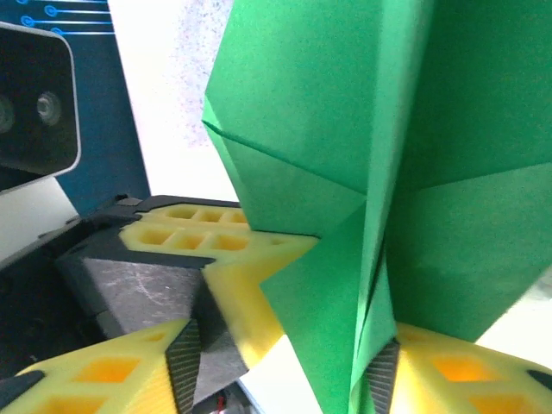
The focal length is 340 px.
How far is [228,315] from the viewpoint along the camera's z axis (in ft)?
0.289

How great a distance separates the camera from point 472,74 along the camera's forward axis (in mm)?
76

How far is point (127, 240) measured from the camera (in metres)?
0.100

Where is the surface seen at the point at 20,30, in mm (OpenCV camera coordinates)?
(-71, -50, 93)

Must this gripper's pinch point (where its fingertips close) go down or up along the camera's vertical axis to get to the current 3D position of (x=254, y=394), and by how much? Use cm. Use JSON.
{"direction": "down", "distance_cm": 16.6}

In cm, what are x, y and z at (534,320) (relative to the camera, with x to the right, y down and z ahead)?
(7.1, 3.0, 9.2)

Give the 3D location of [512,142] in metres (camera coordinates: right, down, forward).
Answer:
(0.054, -0.016, 0.076)

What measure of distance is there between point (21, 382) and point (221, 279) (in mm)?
43

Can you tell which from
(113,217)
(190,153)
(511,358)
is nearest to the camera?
(511,358)

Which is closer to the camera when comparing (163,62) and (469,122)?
(469,122)

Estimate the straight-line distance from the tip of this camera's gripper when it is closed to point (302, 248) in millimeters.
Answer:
25

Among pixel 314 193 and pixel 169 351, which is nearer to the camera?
pixel 169 351

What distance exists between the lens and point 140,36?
0.433 meters

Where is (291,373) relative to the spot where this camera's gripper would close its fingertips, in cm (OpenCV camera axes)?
(1.0, 9.2, 16.8)

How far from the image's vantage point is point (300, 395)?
0.257m

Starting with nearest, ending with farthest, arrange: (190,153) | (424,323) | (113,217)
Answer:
(424,323) → (113,217) → (190,153)

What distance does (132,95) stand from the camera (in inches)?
23.43

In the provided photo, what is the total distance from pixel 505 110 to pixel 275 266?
0.067 m

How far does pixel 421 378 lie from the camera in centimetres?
6.0

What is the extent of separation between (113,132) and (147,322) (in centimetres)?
65.5

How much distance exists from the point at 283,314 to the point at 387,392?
0.096ft

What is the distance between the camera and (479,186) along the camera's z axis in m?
0.080

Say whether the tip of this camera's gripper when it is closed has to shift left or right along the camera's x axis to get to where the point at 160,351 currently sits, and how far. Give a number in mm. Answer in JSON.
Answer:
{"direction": "left", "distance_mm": 26}

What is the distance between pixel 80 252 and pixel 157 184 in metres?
0.508

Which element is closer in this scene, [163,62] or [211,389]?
[211,389]

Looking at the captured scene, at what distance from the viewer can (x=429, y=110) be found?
0.081 meters

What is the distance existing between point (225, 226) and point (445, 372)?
0.072 m
